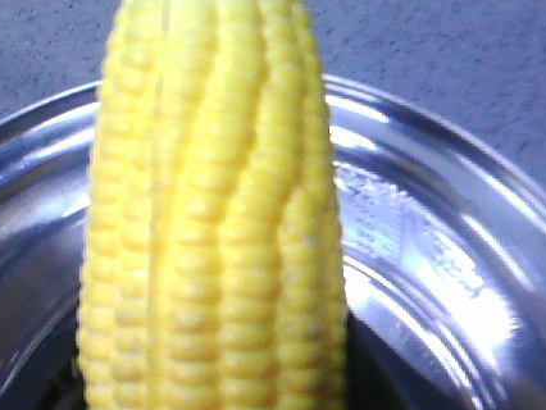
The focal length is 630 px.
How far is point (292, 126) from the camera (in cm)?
9.1
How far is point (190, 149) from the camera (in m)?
0.086
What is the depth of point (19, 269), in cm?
22.8
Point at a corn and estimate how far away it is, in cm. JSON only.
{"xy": [212, 333], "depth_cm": 8.2}
